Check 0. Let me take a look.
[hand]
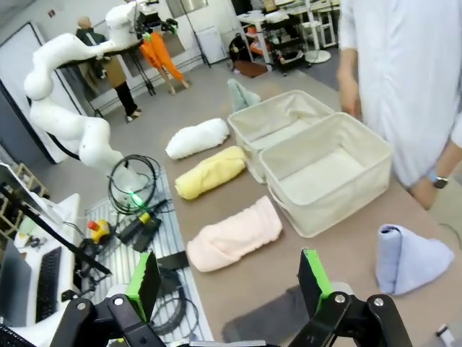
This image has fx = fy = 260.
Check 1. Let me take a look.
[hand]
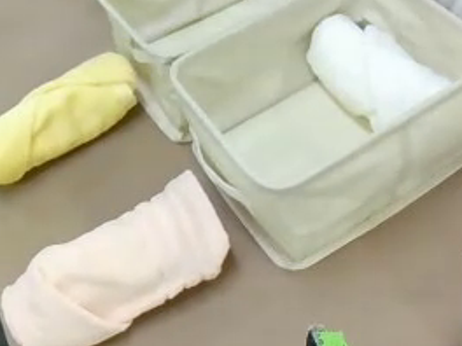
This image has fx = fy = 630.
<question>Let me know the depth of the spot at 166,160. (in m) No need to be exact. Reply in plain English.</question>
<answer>The spot at 166,160 sits about 0.76 meters away.</answer>
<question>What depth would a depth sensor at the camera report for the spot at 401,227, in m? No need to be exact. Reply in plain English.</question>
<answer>The spot at 401,227 sits about 0.64 meters away.</answer>
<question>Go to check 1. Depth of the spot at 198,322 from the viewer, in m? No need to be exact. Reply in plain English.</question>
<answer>0.62 meters from the camera.</answer>
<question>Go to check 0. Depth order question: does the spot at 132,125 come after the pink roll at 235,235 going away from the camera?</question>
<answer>Yes</answer>
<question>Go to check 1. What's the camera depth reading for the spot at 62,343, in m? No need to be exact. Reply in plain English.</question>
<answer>It's 0.58 meters away.</answer>
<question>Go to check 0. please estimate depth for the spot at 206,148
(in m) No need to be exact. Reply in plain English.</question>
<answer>The camera is 0.98 meters from the spot at 206,148.</answer>
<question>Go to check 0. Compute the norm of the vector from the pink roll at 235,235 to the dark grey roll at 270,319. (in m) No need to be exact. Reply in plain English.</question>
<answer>Somewhere around 0.22 meters.</answer>
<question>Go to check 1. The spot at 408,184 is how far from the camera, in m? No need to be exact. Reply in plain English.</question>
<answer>Maybe 0.63 meters.</answer>
